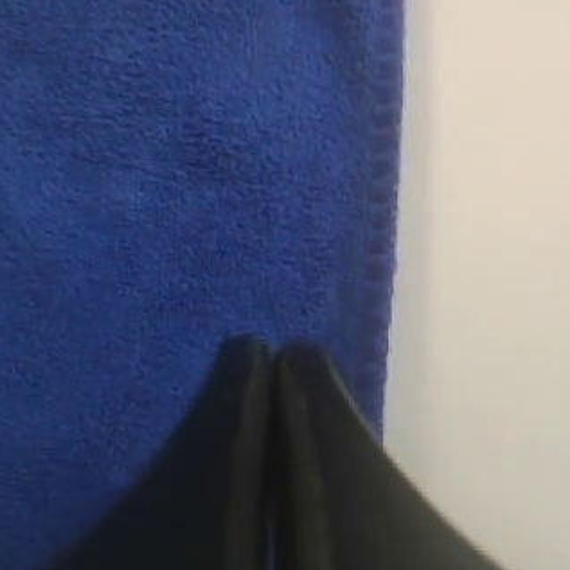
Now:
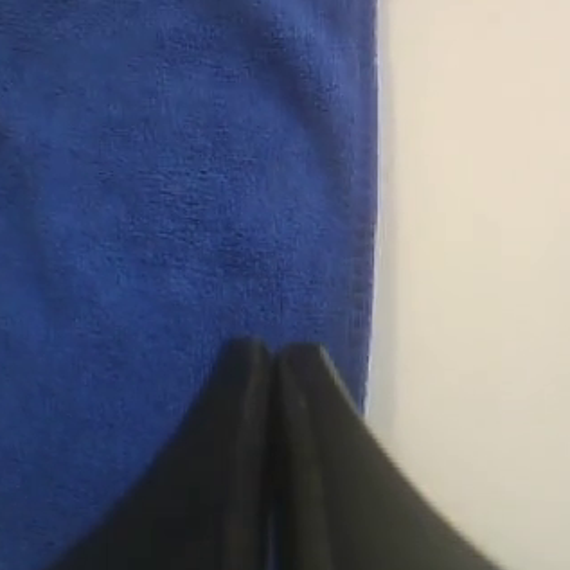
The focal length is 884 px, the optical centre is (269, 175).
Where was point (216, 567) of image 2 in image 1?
on the gripper
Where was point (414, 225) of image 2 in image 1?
[455, 102]
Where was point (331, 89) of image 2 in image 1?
out of view
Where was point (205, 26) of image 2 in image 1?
out of view
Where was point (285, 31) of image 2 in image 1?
out of view
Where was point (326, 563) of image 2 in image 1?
on the gripper
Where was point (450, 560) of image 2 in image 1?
on the gripper
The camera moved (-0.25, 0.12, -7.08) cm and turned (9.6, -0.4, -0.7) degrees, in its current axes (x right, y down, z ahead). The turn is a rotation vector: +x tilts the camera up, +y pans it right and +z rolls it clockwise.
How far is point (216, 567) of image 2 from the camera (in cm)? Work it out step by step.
In image 1: it moves with the camera, so can't triangulate
Estimated depth ≈ 6.8 cm
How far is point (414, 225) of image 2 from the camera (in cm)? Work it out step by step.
In image 1: (455, 102)
Lens distortion: small
Corrected for the turn = (455, 102) rotated by (-9.6, 0.4, 0.7) degrees = (462, 253)
Parallax in x = 462 − 414 = 48 px
Pixels from centre = 462 − 269 = 193 px
Depth = (focal length × move right − pixels from centre × move ahead) ÷ parallax = (884 × (-0.25) − 193 × (-7.08)) ÷ 48 = (-221 − (-1366.44)) ÷ 48 = 1145.44 ÷ 48 = 23.9 cm
